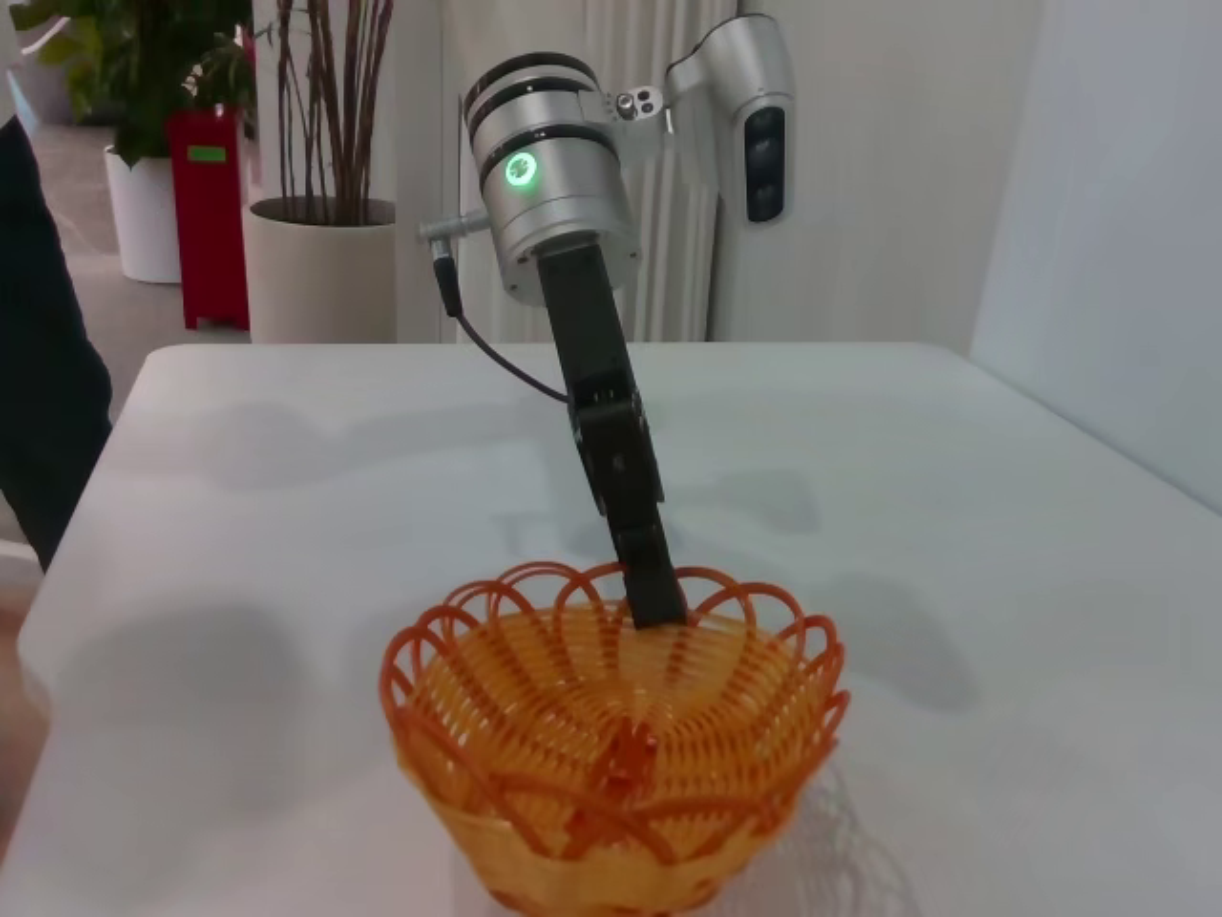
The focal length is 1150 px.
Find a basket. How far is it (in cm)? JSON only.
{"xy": [608, 765], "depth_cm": 36.0}
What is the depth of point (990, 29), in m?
0.873
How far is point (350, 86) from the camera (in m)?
2.325
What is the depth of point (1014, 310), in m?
0.832
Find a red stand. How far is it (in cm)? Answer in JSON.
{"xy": [205, 138], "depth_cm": 325.2}
